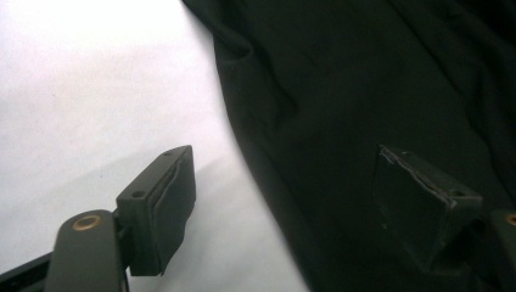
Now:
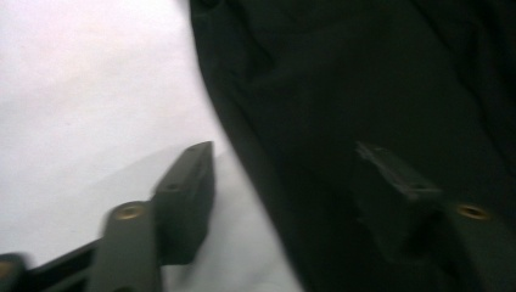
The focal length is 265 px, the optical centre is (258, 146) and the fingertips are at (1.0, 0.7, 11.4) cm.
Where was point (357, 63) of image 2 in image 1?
[373, 106]
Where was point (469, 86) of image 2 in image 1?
[476, 127]
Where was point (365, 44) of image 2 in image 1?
[380, 86]
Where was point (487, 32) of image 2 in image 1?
[489, 72]
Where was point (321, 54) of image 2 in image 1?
[341, 97]
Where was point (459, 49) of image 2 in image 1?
[465, 89]
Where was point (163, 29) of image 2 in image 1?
[190, 73]
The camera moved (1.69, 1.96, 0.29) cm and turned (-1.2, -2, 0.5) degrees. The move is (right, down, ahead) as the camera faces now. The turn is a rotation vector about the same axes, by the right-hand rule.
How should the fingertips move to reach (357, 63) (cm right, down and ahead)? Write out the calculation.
Match in image 1: (373, 106)
Lens distortion: small
Without the rotation = (373, 106) rotated by (1.2, 2, -0.5) degrees = (384, 99)
Parallax in y = 99 - 63 = 36 px
Pixels from centre = 99 - 146 = -47 px
Depth = (focal length × move down - pixels from centre × move ahead) / parallax = (265 × 1.96 - (-47) × 0.29) / 36 = (519.4 - (-13.63)) / 36 = 533.03 / 36 = 14.8 cm
Right of the camera = (x - centre x) × depth / focal length = (357 - 258) × 14.8 / 265 = 5.5 cm
Down from the camera = (y - centre y) × depth / focal length = (63 - 146) × 14.8 / 265 = -4.6 cm
Offset = (right, down, depth) - fingertips = (5.5, -4.6, 14.8) - (1.0, 0.7, 11.4) = (4.5, -5.3, 3.4) cm
Would closing now pinch that exact spot? no
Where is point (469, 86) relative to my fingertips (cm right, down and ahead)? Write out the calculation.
Match in image 1: (476, 127)
Lens distortion: small
Without the rotation = (476, 127) rotated by (1.2, 2, -0.5) degrees = (492, 119)
Parallax in y = 119 - 86 = 33 px
Pixels from centre = 119 - 146 = -27 px
Depth = (focal length × move down - pixels from centre × move ahead) / parallax = (265 × 1.96 - (-27) × 0.29) / 33 = (519.4 - (-7.83)) / 33 = 527.23 / 33 = 16.0 cm
Right of the camera ≈ 12.9 cm
Down from the camera ≈ -3.6 cm
Offset = (right, down, depth) - fingertips = (12.9, -3.6, 16.0) - (1.0, 0.7, 11.4) = (11.9, -4.3, 4.6) cm
Would closing now pinch that exact spot? no
